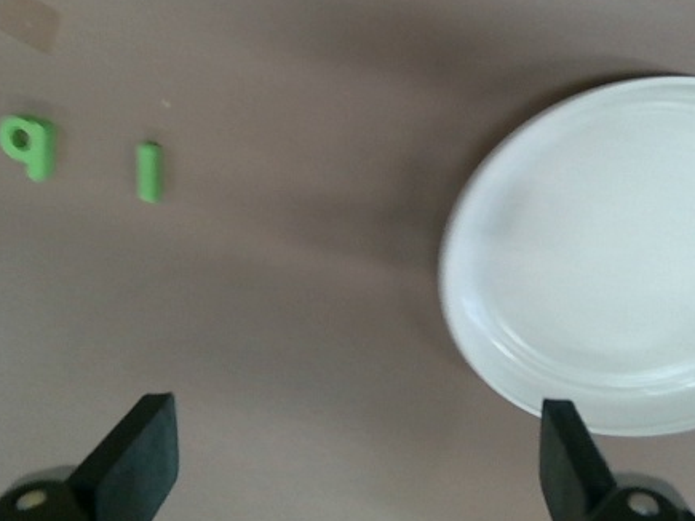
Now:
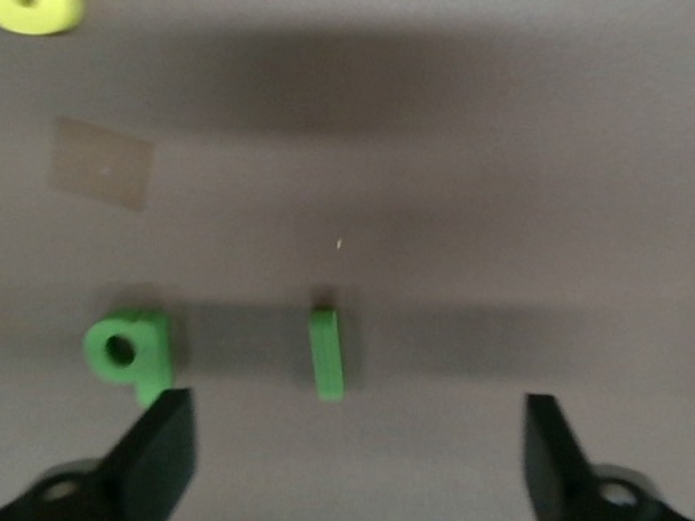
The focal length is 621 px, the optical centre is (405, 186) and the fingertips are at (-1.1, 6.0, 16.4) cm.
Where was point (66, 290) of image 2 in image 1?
out of view
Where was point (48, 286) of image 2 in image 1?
out of view
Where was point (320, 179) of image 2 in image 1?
[161, 60]
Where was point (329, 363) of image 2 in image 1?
[148, 178]
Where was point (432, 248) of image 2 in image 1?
[224, 120]
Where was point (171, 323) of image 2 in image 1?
[56, 130]
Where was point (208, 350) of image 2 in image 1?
[76, 153]
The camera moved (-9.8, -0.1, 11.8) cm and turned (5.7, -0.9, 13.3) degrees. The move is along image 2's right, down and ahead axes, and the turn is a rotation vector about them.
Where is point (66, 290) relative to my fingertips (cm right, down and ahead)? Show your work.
Match in image 1: out of view, so can't triangulate
Estimated depth ≈ 20.1 cm
Right of the camera = (x - centre x) · depth / focal length = (66 - 405) · 20.1 / 621 = -11.0 cm
Down from the camera = (y - centre y) · depth / focal length = (290 - 186) · 20.1 / 621 = 3.4 cm
From the fingertips = (right, down, depth) - fingertips = (-11.0, 3.4, 20.1) - (-1.1, 6.0, 16.4) = (-9.9, -2.6, 3.7) cm
Between the fingers? no
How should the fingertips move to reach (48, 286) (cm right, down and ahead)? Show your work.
Match in image 1: out of view, so can't triangulate
Estimated depth ≈ 20.1 cm
Right of the camera ≈ -11.7 cm
Down from the camera ≈ 3.3 cm
From the fingertips = (right, down, depth) - fingertips = (-11.7, 3.3, 20.1) - (-1.1, 6.0, 16.4) = (-10.6, -2.7, 3.7) cm
Between the fingers? no
